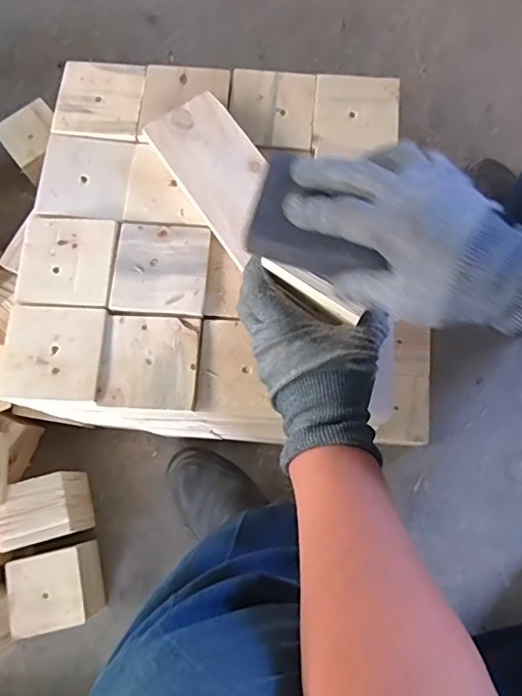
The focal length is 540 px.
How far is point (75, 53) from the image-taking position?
0.96m

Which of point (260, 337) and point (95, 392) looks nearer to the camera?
point (260, 337)

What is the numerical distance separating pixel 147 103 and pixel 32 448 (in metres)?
0.51

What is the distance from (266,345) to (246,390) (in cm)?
8.9

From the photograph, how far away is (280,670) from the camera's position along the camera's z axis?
300mm

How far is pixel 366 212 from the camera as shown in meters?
0.35

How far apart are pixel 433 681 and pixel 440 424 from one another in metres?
0.56

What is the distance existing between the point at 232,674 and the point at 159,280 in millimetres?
352

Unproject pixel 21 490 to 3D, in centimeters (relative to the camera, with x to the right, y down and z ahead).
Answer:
(-30.2, 18.0, 70.4)

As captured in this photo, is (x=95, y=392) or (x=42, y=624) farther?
(x=42, y=624)

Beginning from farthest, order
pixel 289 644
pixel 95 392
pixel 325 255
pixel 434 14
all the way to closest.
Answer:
pixel 434 14 → pixel 95 392 → pixel 325 255 → pixel 289 644

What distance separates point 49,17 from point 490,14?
806 mm

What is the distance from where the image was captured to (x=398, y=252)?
1.110 ft

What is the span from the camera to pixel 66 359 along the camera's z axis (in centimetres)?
51.4

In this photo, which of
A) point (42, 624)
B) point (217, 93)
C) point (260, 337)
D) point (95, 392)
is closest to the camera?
point (260, 337)

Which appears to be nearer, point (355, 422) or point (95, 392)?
point (355, 422)

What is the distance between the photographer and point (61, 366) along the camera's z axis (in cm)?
51.2

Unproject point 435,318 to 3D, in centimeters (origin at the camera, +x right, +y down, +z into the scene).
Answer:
(11.4, -1.9, 34.8)

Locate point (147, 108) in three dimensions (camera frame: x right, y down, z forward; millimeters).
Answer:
(-121, -257, 582)

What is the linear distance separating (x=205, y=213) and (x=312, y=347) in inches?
8.07

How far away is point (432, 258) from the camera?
327 mm

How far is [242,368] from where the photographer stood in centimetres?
51.3

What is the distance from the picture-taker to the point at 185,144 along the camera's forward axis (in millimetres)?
549
